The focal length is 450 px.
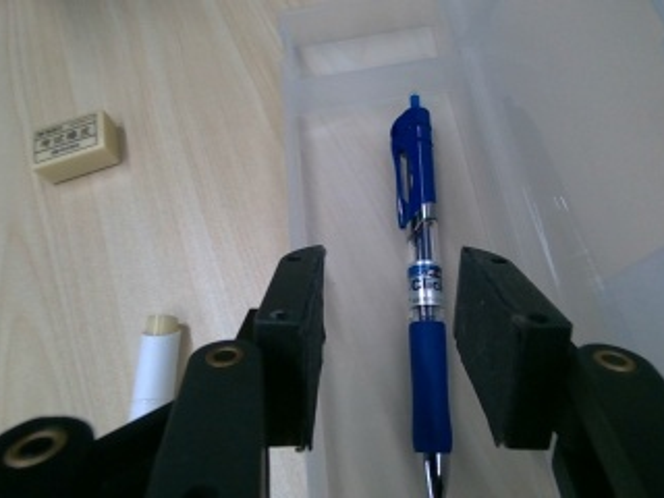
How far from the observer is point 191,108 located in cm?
20.7

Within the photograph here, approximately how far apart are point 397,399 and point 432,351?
0.021 meters

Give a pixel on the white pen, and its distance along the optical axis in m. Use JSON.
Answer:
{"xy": [156, 364], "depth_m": 0.150}

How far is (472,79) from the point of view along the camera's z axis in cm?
19.3

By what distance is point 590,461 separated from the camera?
6.0 cm

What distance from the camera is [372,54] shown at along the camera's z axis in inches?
8.14

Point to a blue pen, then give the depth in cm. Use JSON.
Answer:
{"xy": [422, 260], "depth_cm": 15.0}

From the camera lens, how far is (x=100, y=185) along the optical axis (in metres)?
0.197

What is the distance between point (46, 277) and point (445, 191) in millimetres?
161

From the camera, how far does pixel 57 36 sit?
0.240 meters

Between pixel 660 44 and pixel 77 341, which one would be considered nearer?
pixel 660 44

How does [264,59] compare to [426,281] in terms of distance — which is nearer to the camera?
[426,281]

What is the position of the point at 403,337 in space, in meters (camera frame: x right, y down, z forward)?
(0.025, 0.030, 0.153)

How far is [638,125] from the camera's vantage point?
0.097 m

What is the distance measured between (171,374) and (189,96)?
128mm

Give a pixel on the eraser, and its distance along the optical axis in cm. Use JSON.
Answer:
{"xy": [73, 146], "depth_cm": 19.1}

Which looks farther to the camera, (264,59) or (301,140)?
(264,59)

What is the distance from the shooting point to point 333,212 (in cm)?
17.6

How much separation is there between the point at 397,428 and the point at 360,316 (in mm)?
39

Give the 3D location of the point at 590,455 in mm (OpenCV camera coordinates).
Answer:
(35, 28, 60)
